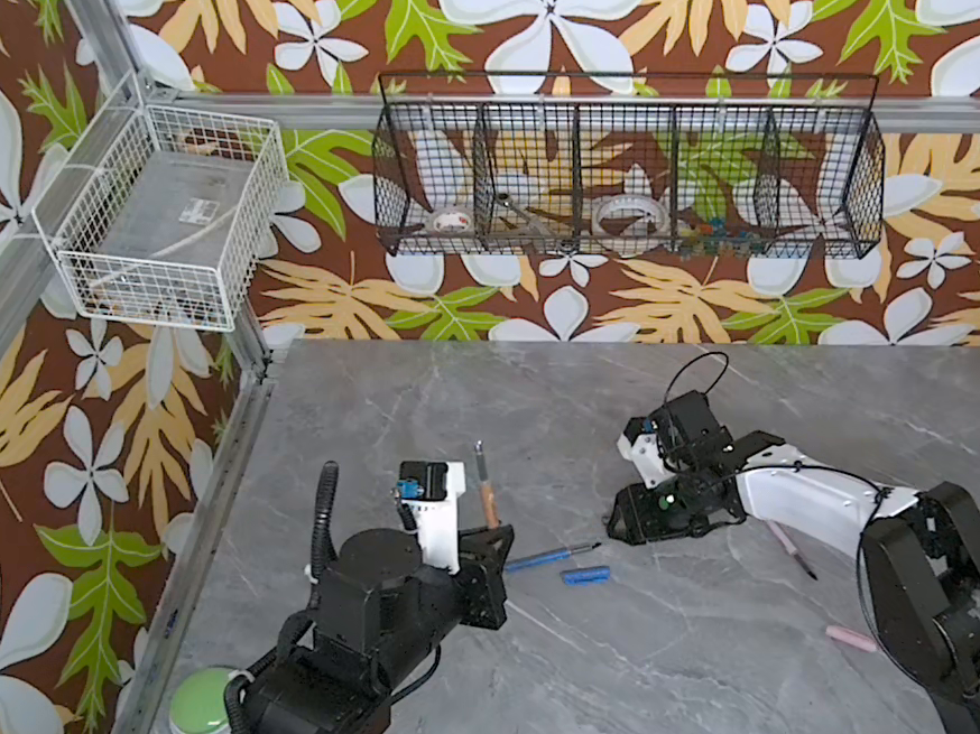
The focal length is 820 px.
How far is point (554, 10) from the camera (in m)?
0.87
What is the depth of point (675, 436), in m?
0.87
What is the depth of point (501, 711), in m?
0.90
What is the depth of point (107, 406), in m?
0.91
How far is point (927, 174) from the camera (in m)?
1.04
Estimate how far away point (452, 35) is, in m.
0.89
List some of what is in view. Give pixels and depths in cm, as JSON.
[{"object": "black wire basket", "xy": [483, 166], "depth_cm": 98.5}]
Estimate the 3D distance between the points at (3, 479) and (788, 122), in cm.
87.3
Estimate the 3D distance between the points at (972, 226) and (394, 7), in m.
0.77
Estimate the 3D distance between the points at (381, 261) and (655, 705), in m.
0.70
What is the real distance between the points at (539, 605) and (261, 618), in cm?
33.0
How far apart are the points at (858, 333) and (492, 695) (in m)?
0.76
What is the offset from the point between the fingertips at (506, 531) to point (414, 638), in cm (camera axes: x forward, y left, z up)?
-14.8, 5.1, -6.3
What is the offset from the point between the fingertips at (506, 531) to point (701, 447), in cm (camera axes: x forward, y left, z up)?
8.4, -19.1, 7.7
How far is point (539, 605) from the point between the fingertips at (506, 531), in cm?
23.4
